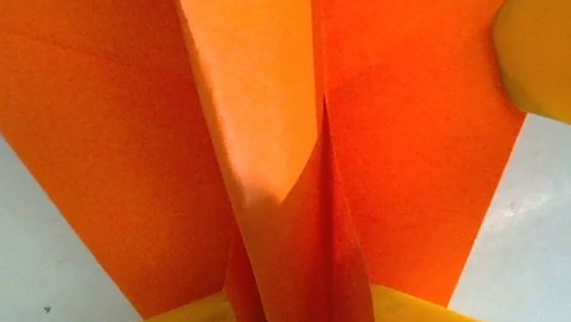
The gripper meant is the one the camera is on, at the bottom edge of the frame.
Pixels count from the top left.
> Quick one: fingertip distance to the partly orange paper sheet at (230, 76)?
approximately 0.050 metres
